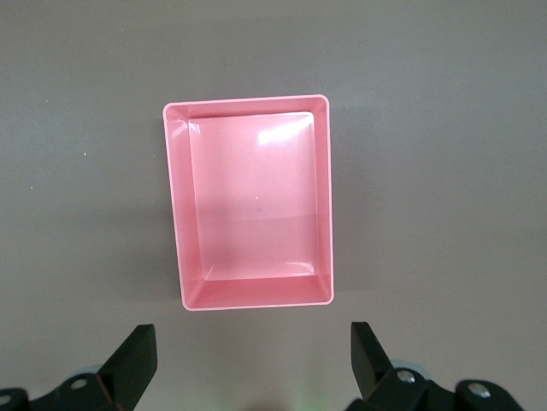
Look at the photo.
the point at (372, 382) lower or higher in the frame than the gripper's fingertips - Lower.
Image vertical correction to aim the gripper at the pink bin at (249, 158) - Up.
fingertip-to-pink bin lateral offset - Left by 0.03 meters.
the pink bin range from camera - 0.58 meters.
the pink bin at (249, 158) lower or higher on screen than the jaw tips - Higher.
